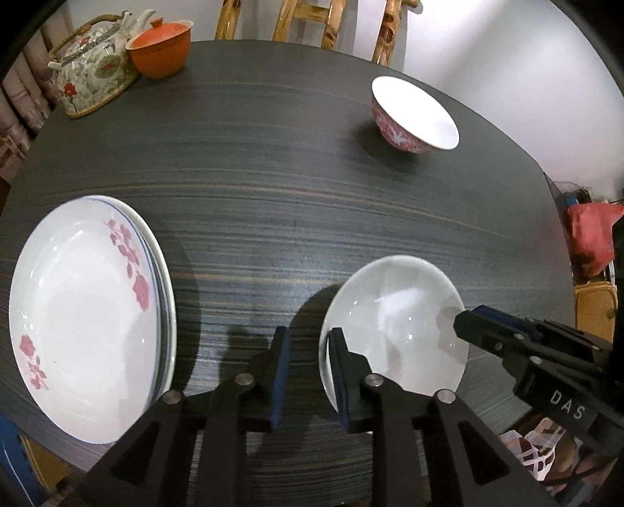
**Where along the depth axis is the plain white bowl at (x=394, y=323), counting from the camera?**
6.3 inches.

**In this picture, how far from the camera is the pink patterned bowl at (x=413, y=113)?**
8.9 inches.

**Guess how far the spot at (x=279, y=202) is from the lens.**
7.5 inches.

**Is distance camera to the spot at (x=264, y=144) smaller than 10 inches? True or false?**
True.

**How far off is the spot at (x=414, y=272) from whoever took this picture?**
5.8 inches.

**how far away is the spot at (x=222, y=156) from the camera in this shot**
7.4 inches.

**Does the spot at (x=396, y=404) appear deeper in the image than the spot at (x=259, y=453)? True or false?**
False.

